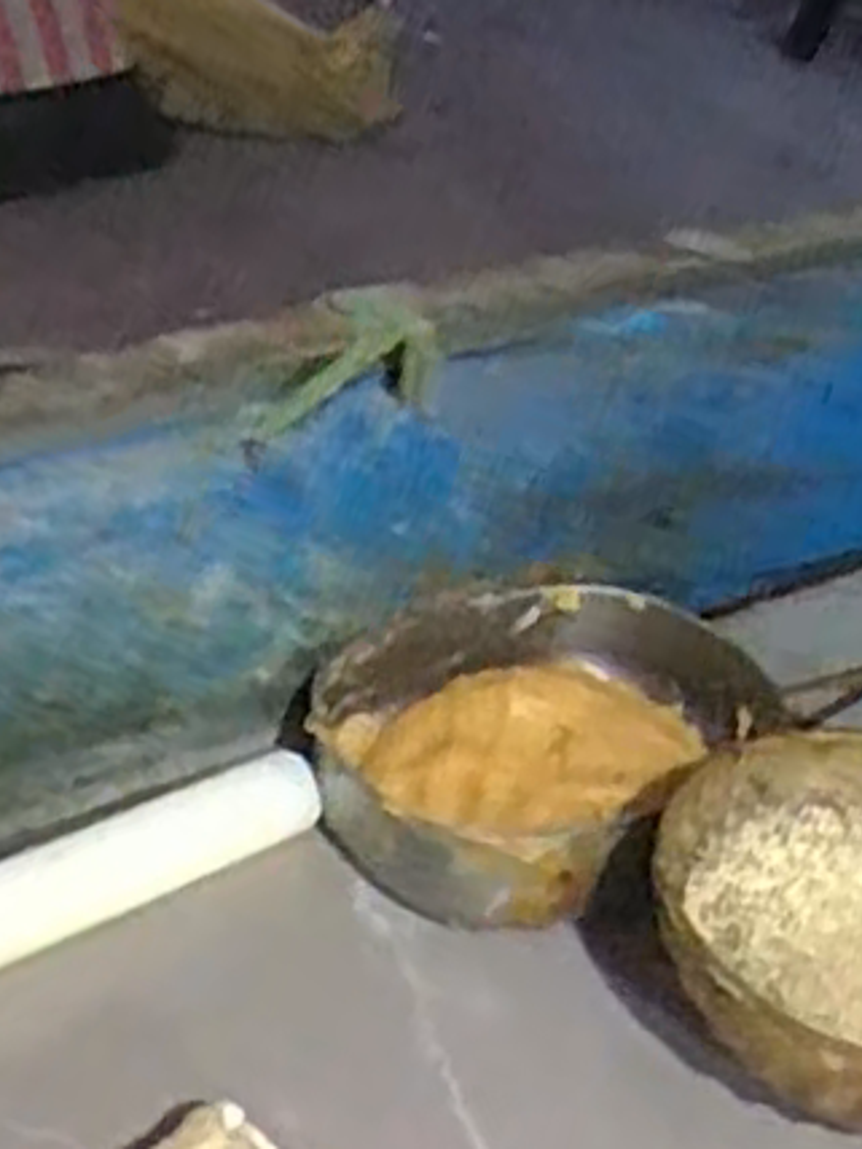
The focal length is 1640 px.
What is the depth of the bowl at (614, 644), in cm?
61.5
